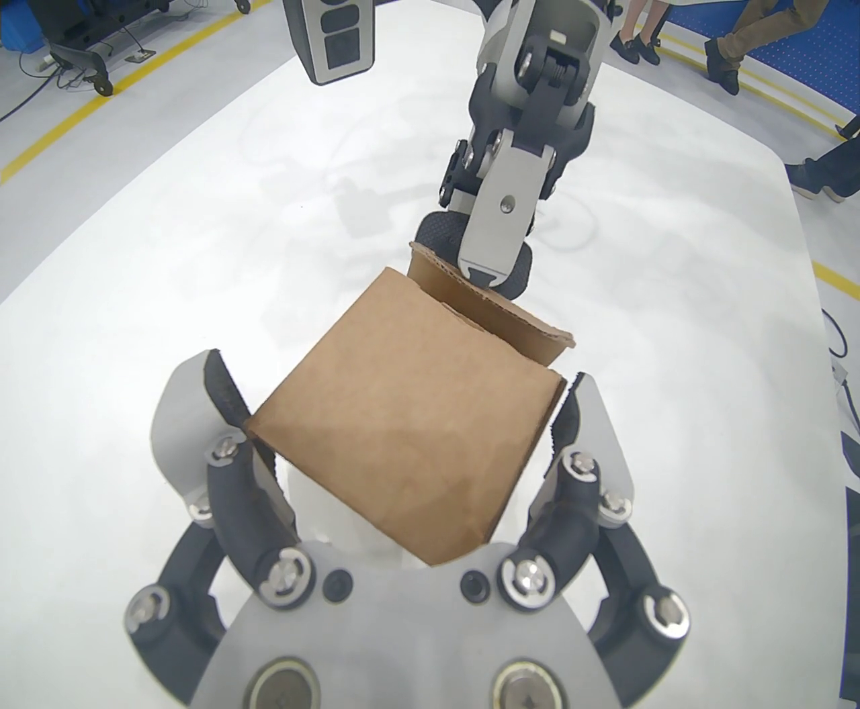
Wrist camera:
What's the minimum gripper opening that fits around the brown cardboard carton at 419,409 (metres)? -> Approximately 0.080 metres
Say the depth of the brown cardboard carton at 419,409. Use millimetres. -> Approximately 103 millimetres
